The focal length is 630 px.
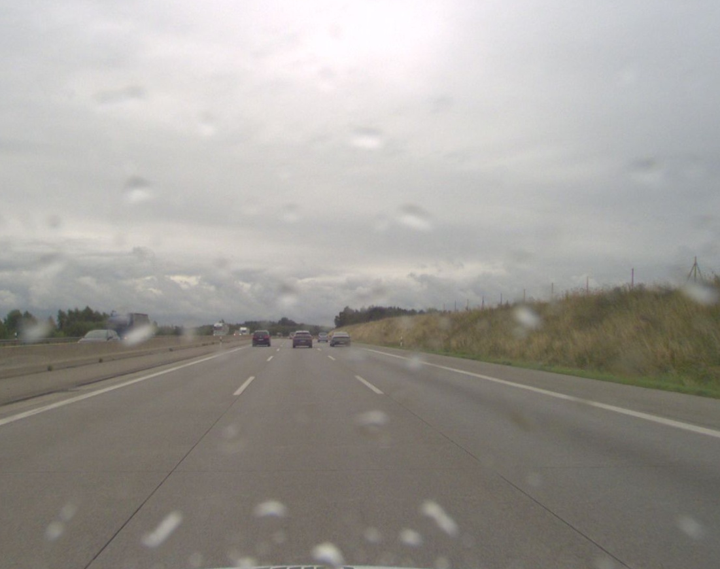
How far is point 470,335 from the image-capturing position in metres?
50.0

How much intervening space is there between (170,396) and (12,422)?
438cm

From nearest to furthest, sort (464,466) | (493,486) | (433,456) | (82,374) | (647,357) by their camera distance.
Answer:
(493,486) < (464,466) < (433,456) < (82,374) < (647,357)

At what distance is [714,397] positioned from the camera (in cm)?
1418

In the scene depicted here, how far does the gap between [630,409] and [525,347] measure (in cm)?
2431

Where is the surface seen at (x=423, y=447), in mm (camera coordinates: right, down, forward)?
(769, 2086, 8214)

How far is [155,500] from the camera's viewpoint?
5.44m

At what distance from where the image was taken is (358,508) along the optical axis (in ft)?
17.4

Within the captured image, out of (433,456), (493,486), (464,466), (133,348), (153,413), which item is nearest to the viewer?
(493,486)

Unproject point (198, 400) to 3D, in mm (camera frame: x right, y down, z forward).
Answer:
(-3633, 2550, 13582)

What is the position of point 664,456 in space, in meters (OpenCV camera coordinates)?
(3.45, 1.99, 7.65)

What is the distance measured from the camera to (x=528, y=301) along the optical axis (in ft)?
156

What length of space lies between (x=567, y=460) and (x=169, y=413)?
7145 millimetres

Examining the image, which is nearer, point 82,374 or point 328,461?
point 328,461

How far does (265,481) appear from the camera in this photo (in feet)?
20.7

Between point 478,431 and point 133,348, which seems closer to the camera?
point 478,431

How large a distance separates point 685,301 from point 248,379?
18353 millimetres

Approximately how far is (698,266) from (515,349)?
10.9 meters

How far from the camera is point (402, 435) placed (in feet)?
29.9

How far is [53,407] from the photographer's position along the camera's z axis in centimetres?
1239

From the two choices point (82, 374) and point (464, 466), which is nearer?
point (464, 466)

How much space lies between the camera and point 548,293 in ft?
141

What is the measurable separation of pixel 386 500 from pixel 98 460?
3733mm
